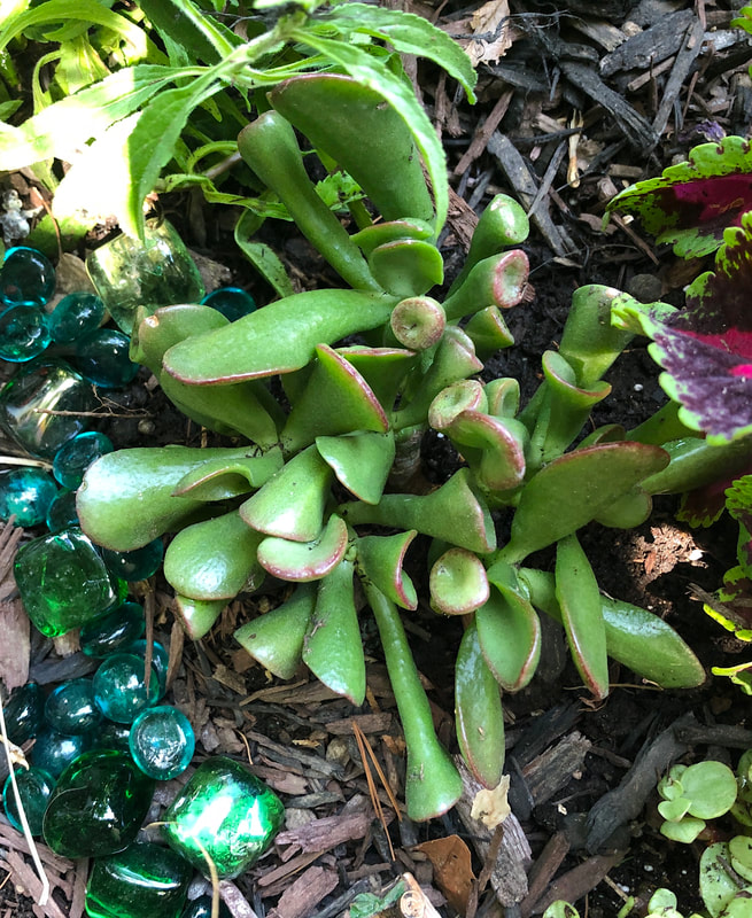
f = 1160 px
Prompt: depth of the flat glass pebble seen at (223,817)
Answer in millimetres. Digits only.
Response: 313

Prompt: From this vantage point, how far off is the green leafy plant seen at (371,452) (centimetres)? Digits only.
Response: 29.4

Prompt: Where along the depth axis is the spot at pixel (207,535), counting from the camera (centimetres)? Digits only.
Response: 29.6

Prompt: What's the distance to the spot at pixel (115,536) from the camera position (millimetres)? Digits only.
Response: 298

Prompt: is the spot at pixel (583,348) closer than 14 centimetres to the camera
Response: No

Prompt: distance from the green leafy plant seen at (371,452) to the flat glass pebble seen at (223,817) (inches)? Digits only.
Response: 4.3

